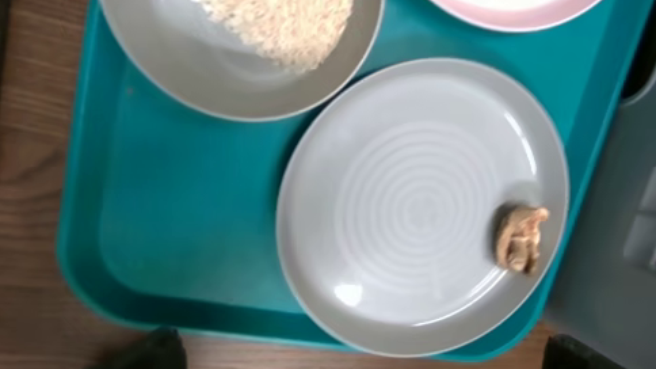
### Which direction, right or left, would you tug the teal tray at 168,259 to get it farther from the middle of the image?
Left.

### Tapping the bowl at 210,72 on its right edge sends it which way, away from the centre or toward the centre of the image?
Away from the centre.

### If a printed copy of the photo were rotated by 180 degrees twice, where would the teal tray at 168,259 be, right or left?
Left.

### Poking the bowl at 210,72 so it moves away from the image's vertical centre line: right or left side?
Right.

